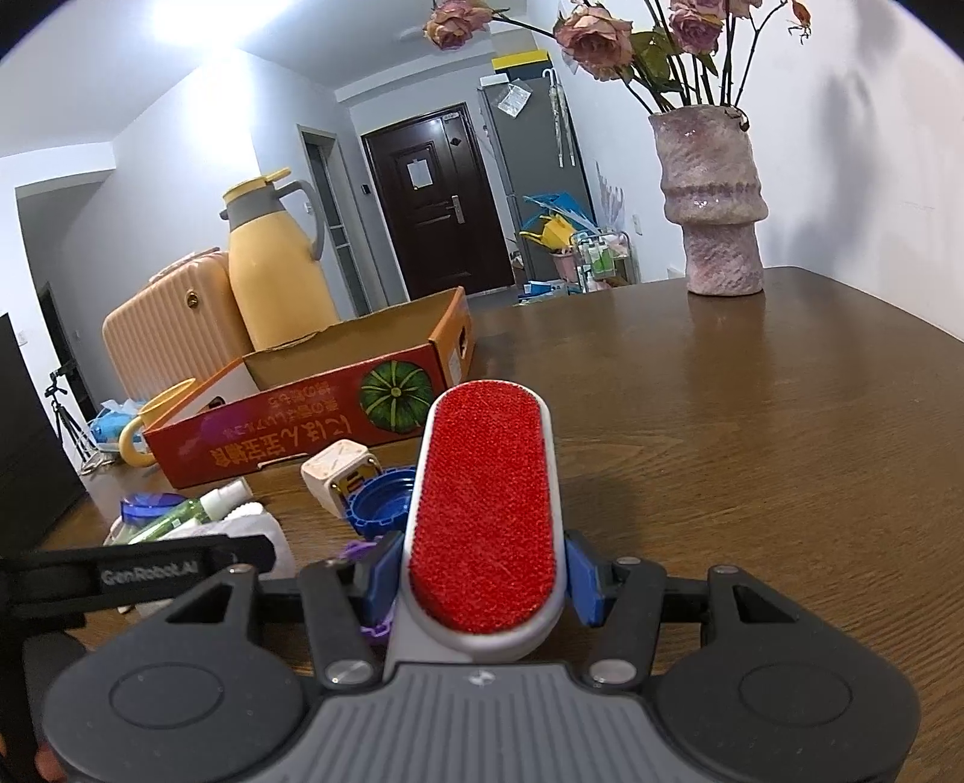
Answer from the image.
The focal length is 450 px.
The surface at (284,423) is 4.0 cm above the table.
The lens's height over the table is 15.2 cm.
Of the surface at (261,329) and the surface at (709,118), the surface at (261,329) is lower.
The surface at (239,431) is 4.4 cm above the table.
